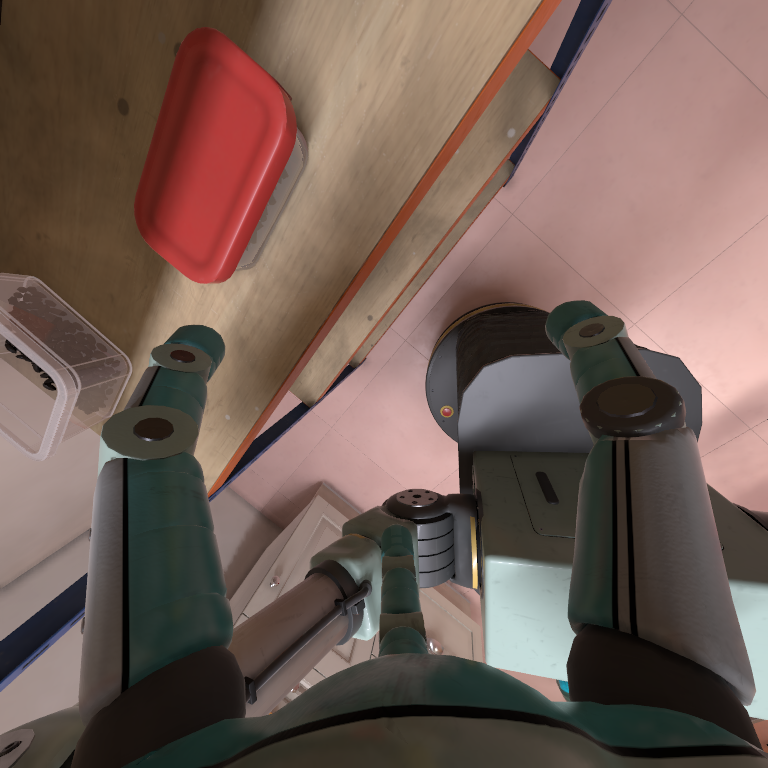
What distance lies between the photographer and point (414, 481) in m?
1.503

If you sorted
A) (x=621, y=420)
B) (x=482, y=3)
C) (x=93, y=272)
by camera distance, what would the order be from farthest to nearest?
(x=93, y=272) → (x=482, y=3) → (x=621, y=420)

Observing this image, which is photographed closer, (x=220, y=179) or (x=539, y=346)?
(x=220, y=179)

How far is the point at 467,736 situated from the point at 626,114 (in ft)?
4.670

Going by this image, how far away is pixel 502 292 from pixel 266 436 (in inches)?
38.63

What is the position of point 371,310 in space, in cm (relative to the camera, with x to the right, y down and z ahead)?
(-3.2, -18.5, 73.5)

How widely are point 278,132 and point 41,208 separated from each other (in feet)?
1.226

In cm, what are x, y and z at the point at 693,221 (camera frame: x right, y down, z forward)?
(99.7, -52.3, 93.8)

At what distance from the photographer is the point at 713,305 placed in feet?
3.270

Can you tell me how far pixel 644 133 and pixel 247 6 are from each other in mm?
1212

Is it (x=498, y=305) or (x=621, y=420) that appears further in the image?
(x=498, y=305)

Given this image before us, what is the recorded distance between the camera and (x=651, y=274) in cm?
100.7

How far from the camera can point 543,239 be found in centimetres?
104.3

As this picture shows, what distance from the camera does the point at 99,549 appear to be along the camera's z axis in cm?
4.7

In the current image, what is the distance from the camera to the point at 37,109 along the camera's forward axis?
1.041 feet

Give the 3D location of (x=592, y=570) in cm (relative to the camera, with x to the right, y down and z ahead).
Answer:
(3.3, 3.0, 4.7)

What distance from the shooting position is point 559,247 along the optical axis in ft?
3.412

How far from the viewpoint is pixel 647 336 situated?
1.069m

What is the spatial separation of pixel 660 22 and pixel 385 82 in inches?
48.42

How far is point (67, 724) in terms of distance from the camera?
0.147 meters

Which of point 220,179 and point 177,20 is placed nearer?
point 220,179

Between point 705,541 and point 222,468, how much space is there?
49.7 cm

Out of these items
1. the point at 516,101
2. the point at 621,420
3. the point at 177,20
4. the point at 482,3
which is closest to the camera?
the point at 621,420
